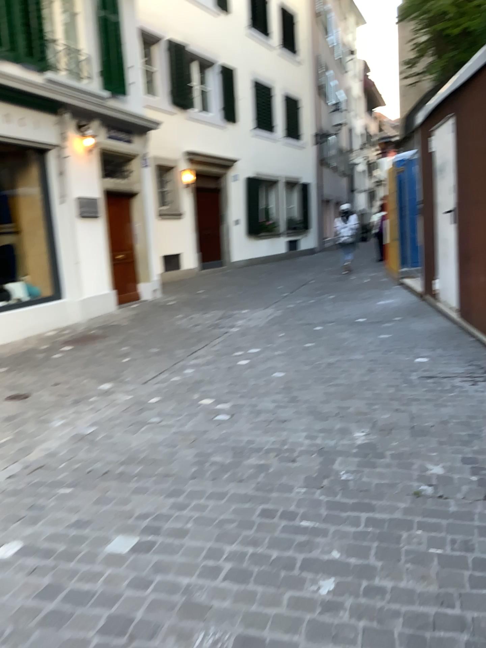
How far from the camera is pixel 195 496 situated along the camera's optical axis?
2588 millimetres

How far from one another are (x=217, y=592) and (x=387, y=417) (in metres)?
1.82

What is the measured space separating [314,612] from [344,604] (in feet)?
0.35

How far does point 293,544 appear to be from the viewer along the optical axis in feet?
6.97

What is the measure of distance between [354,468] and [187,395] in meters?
1.80

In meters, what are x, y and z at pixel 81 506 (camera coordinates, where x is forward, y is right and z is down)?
(2.58, -0.77, 0.90)

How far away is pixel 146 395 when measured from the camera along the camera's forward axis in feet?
14.1

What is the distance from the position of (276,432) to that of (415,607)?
162 cm

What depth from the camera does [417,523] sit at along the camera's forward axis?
7.15 feet

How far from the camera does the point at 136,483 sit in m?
2.77

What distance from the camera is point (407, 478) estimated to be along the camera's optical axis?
2.56 metres

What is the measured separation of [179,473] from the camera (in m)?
2.85

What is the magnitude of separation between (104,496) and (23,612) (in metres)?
0.81

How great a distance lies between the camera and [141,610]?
182cm

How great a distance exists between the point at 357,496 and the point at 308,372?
2111 mm

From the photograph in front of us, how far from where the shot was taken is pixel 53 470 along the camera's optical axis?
9.87ft

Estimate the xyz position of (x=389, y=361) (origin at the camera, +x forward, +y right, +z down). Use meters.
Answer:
(4.59, 1.25, 0.38)

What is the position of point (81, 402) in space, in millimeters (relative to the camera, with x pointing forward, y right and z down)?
(4195, -1245, 662)
